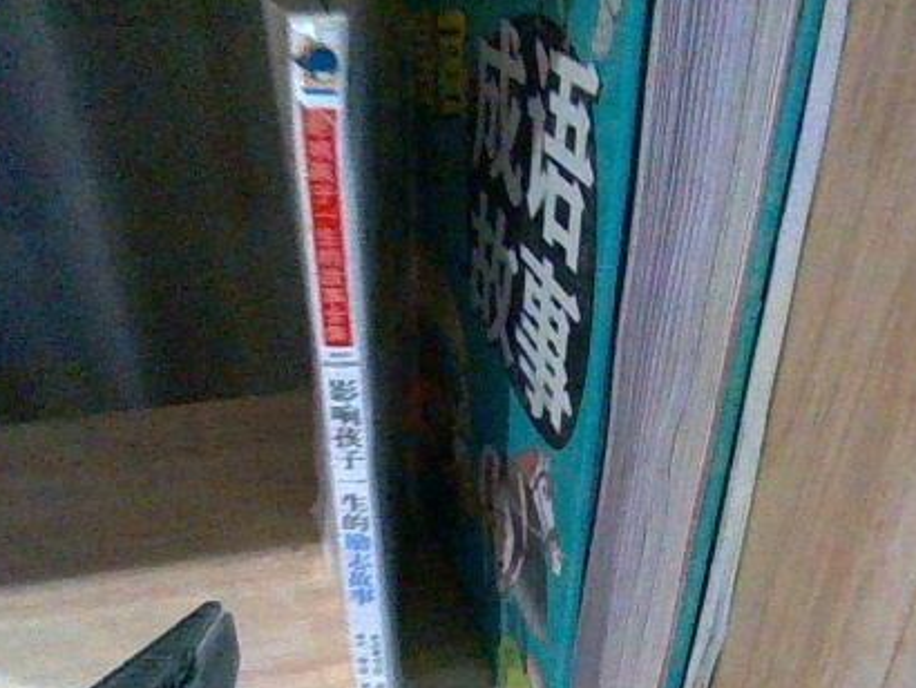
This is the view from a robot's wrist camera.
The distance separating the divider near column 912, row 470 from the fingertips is 9.6 centimeters.
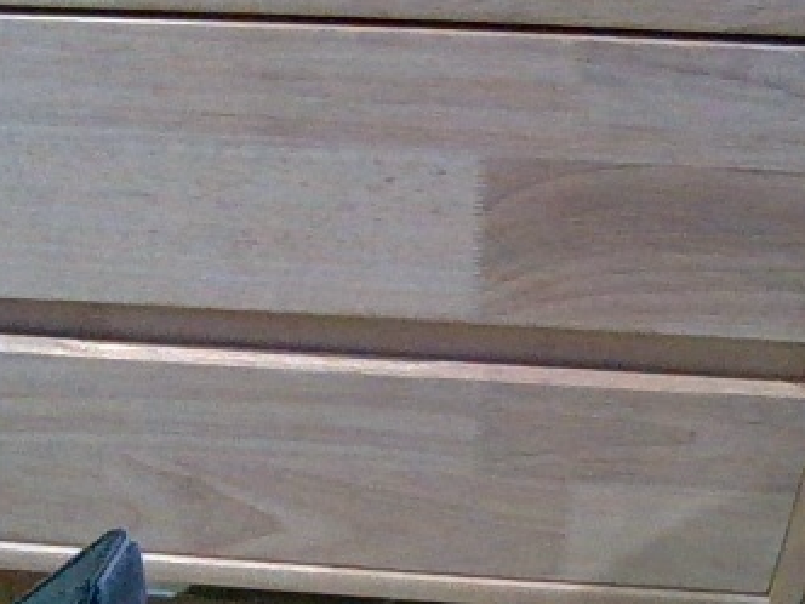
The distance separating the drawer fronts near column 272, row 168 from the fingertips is 32.9 centimeters.
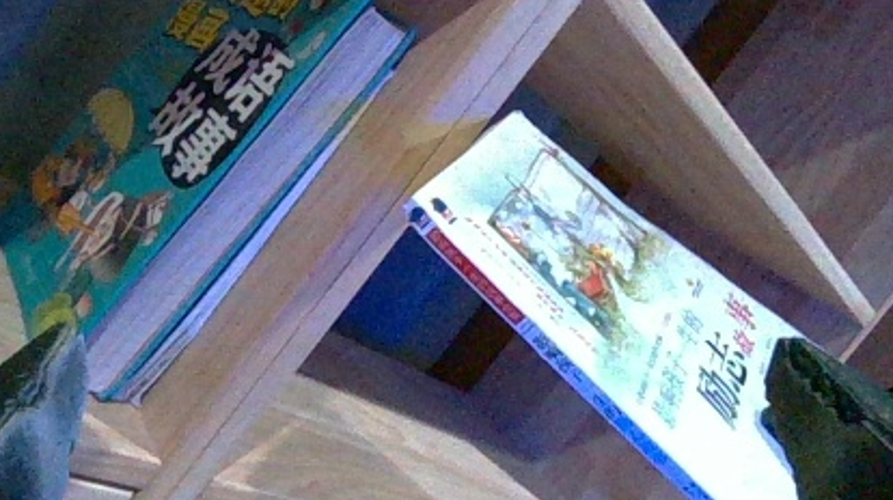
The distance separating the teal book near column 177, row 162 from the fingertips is 35.4 centimeters.
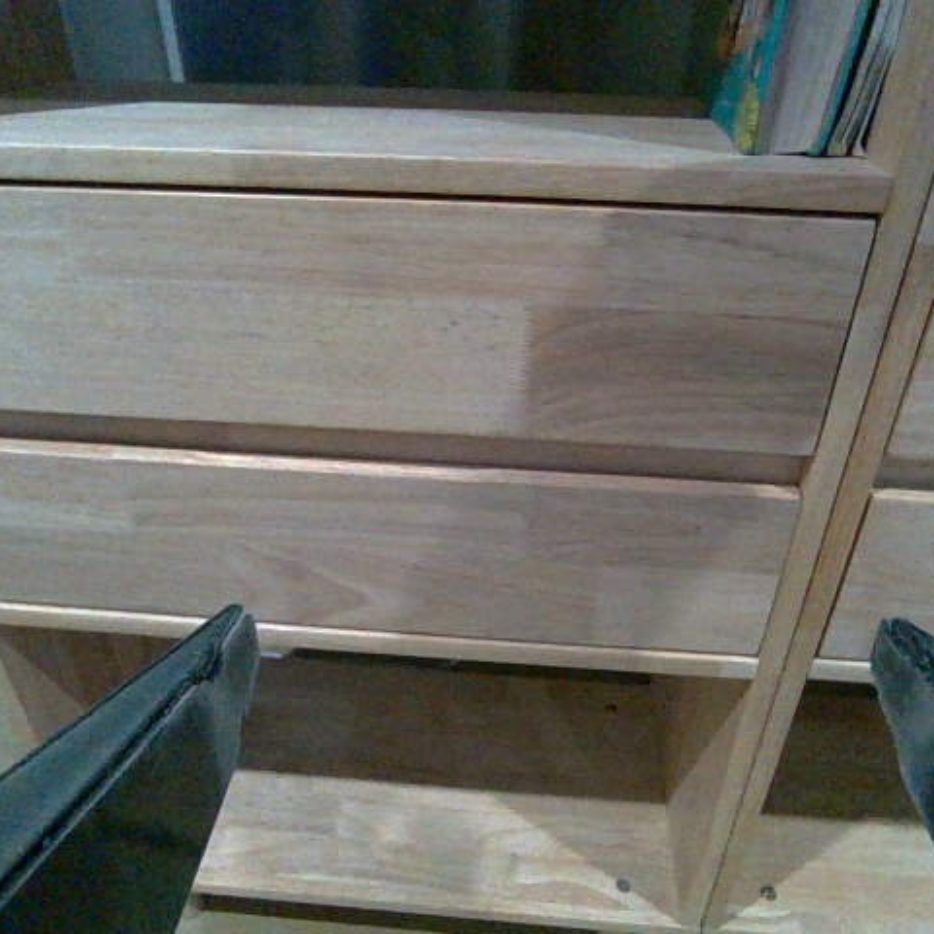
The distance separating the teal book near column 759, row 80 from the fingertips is 37.4 centimeters.
